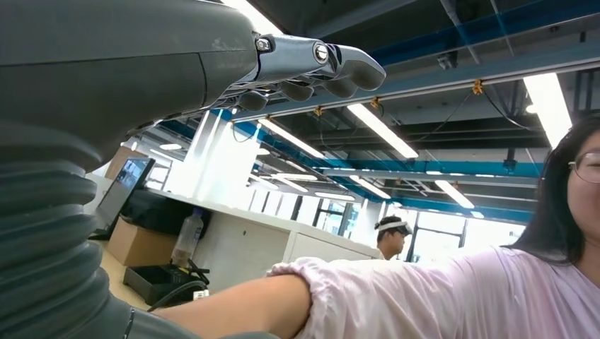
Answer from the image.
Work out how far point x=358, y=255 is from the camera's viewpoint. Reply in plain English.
Depth: 20.4 in.
